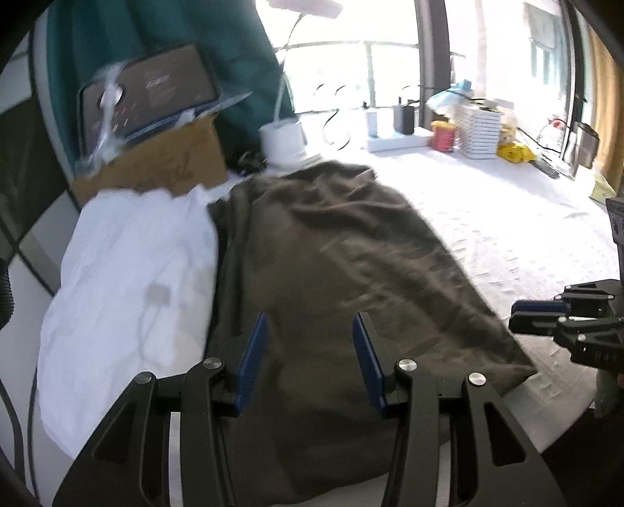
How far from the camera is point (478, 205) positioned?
0.284m

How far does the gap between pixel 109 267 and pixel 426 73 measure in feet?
2.413

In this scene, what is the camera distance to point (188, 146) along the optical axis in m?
0.310

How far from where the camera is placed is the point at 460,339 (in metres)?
0.152

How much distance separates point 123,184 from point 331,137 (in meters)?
0.440

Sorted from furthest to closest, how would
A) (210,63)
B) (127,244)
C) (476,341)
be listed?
(210,63)
(127,244)
(476,341)

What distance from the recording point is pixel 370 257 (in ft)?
0.723

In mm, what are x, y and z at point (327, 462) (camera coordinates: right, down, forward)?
(10, 117, 101)

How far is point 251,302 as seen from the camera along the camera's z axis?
0.177 metres

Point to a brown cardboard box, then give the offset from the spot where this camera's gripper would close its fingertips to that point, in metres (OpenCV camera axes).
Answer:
(155, 167), offset (-0.235, -0.173, 0.162)

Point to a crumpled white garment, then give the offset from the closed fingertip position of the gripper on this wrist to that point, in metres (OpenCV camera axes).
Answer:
[129,281], offset (-0.191, -0.010, 0.071)

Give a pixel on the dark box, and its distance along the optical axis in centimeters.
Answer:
(150, 97), 24.5 centimeters

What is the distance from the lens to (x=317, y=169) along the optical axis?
1.012 feet

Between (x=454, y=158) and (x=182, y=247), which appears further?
(x=454, y=158)

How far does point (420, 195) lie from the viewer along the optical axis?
0.311 metres

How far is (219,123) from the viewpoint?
0.383 meters

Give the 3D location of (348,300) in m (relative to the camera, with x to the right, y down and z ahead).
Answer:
(0.030, 0.033, 0.188)

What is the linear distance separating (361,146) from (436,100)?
20.8 centimetres

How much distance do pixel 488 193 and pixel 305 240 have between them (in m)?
0.318

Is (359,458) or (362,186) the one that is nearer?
(359,458)
